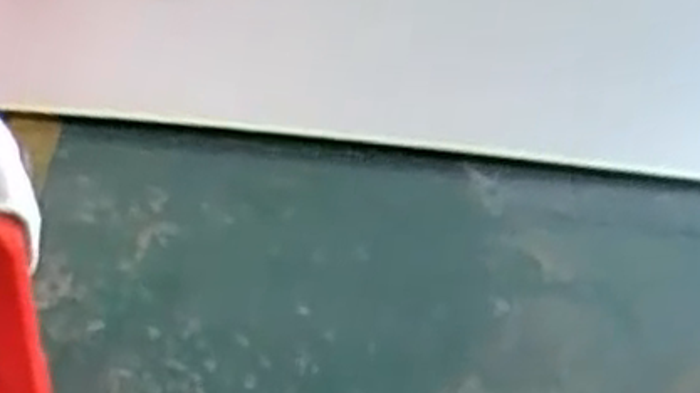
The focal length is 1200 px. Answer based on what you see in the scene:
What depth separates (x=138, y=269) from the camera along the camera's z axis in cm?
216.7

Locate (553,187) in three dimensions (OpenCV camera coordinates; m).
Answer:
(0.384, -0.016, 2.322)

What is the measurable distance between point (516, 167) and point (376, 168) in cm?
27.0

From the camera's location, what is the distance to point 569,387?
6.221ft

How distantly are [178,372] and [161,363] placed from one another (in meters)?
0.034

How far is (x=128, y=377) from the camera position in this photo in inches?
70.87

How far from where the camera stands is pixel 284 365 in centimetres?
188.4

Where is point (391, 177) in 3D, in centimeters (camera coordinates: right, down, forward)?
(7.9, -3.6, 231.0)

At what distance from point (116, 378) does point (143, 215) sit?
0.482 meters

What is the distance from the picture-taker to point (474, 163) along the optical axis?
2353 millimetres

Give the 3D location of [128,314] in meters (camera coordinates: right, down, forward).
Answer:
(-0.374, 0.200, 2.004)

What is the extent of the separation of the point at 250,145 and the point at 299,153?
0.310ft

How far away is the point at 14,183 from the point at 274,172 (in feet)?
2.705

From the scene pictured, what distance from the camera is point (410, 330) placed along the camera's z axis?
6.714 feet

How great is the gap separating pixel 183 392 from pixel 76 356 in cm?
18.5

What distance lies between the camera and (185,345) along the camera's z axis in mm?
1935

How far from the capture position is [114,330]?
2.001 m

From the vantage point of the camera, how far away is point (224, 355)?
6.252 feet
